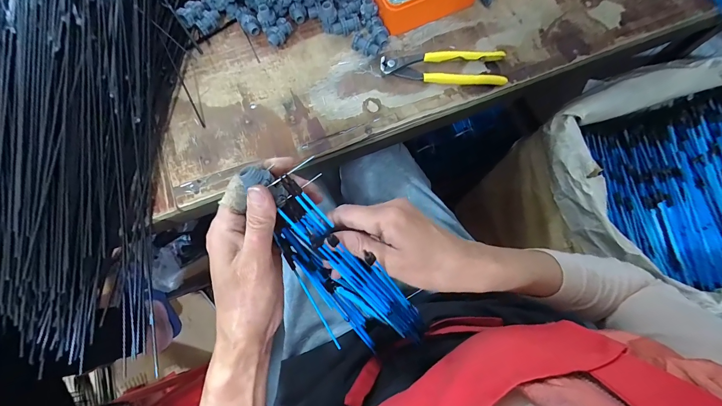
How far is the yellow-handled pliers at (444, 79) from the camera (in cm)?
42.1
